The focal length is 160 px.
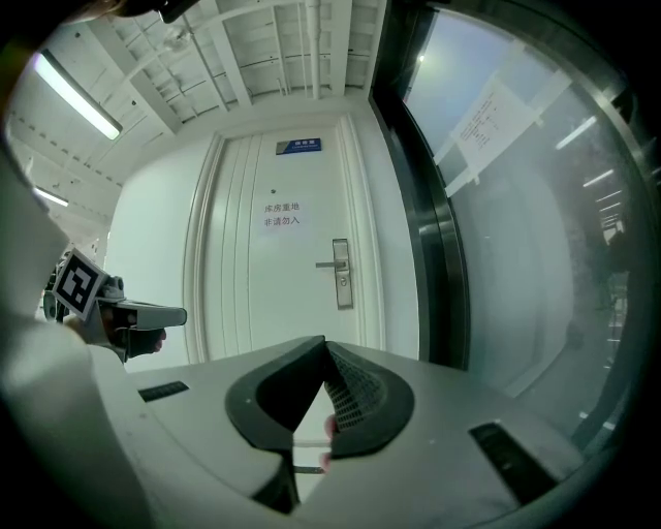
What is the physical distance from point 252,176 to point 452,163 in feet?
3.470

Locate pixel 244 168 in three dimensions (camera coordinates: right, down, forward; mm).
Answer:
(-533, -587, 824)

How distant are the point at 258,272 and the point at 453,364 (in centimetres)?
102.6

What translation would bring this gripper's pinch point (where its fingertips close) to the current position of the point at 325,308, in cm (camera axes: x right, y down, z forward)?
(-0.8, 16.2, 59.7)

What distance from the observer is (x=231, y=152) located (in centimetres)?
85.0

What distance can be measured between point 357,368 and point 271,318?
0.715 metres

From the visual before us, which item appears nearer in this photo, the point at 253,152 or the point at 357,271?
the point at 357,271

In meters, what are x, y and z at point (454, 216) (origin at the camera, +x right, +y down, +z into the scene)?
(0.559, -0.203, 0.565)

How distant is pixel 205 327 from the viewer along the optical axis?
0.660 m

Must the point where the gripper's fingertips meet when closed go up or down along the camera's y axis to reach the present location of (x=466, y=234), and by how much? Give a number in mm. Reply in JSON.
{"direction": "up", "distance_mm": 169}

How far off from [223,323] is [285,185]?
0.810 metres

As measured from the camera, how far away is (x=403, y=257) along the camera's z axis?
72.0 centimetres

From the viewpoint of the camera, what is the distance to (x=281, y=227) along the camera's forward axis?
76.3 cm

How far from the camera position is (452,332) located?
0.563 metres

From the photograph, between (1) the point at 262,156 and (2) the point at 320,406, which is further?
(1) the point at 262,156

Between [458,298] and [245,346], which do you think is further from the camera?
[245,346]

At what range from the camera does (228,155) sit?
84.5cm

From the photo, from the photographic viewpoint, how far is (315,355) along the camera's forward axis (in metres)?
0.089

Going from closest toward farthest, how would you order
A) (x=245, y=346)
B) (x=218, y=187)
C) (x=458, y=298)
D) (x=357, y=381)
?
(x=357, y=381), (x=458, y=298), (x=245, y=346), (x=218, y=187)

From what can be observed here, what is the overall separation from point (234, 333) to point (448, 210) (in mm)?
1178

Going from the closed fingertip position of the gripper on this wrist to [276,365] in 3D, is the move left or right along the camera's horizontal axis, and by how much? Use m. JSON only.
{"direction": "left", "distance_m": 0.019}

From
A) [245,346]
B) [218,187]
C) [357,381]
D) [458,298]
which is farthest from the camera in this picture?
[218,187]

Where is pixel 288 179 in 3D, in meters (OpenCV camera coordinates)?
(-0.230, -0.474, 0.813)

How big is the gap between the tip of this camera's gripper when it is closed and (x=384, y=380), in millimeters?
60

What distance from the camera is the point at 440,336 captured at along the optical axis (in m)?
0.582

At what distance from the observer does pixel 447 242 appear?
24.37 inches

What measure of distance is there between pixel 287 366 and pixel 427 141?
106.3 cm
